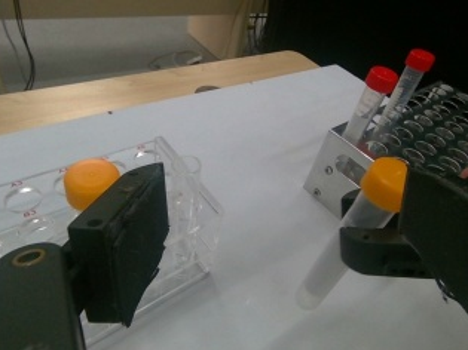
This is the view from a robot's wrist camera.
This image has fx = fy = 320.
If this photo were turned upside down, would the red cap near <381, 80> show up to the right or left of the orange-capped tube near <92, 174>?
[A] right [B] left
B

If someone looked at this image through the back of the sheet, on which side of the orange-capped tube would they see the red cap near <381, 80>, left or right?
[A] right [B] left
B

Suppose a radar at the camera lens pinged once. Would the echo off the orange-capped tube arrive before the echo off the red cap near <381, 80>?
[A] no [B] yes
B

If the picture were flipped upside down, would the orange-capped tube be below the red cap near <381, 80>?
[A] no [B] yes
A

